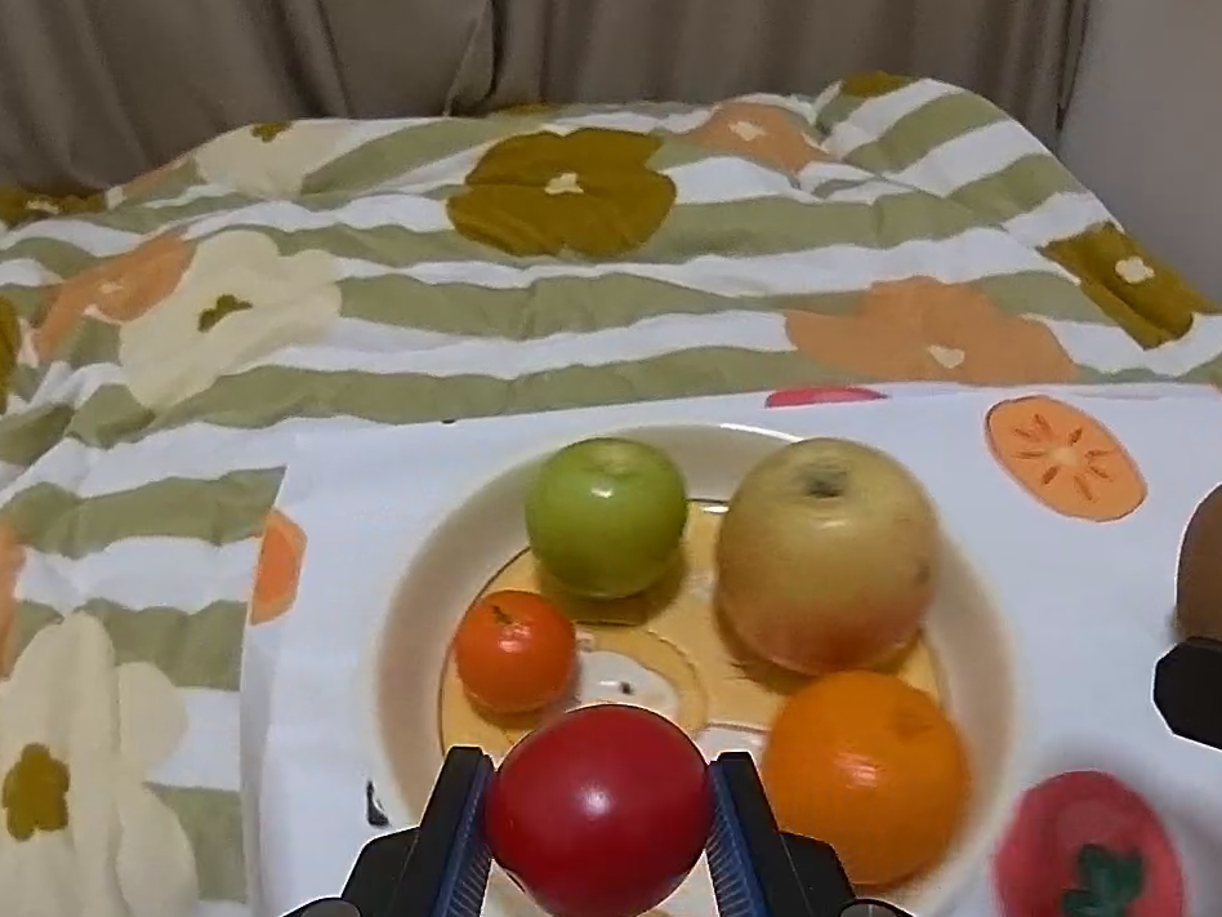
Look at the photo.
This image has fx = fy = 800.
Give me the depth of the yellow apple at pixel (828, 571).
The depth is 8.2 in.

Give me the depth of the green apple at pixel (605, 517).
The depth is 9.4 in.

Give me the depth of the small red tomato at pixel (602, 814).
The depth is 3.9 in.

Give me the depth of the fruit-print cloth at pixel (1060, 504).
The depth is 11.9 in.

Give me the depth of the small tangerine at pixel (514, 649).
The depth is 8.8 in.

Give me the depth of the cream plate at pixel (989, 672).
The depth is 8.8 in.

